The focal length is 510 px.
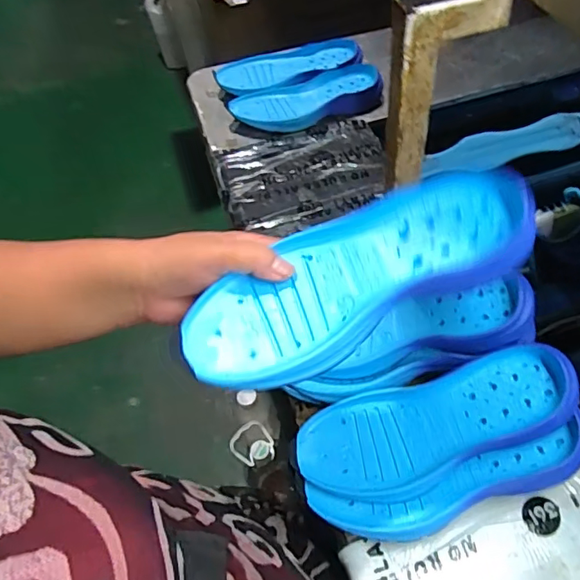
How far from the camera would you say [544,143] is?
80.1cm

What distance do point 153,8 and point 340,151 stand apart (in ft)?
5.277

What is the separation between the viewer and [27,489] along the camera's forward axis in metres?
0.207

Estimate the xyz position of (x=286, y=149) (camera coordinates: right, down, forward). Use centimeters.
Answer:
(0.1, -20.6, 73.9)

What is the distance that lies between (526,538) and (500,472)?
7.0 centimetres

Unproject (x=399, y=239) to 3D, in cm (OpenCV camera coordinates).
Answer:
(7.7, -3.5, 33.8)

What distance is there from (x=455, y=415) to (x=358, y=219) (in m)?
0.196

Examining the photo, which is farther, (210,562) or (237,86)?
(237,86)

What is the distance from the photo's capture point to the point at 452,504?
1.308 feet

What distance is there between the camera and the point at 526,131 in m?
0.804

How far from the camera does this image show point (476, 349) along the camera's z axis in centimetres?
43.6

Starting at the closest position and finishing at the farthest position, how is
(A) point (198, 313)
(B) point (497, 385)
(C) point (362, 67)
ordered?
(A) point (198, 313) < (B) point (497, 385) < (C) point (362, 67)

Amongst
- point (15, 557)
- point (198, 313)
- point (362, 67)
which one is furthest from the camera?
point (362, 67)

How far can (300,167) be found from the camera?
2.336ft

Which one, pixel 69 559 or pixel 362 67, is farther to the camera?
pixel 362 67

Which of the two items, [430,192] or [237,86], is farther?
[237,86]

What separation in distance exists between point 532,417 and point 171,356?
113.1 cm

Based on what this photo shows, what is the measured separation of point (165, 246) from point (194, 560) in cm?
19.6

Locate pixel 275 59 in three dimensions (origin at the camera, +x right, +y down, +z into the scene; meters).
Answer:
(-0.018, -0.387, 0.847)

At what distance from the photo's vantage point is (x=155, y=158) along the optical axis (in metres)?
2.038

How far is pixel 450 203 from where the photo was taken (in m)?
0.326

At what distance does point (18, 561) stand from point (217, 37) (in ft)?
6.203

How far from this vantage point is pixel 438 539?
1.411 feet
